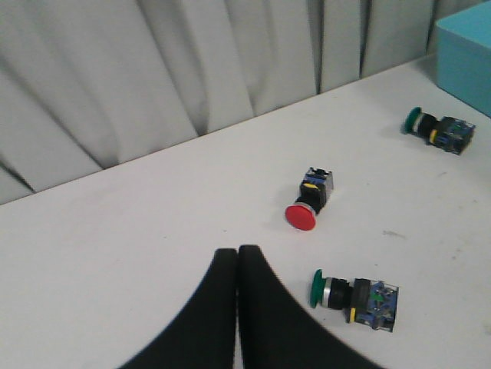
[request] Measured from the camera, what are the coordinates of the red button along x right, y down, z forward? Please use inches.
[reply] (2.5, 2.3, 17.3)
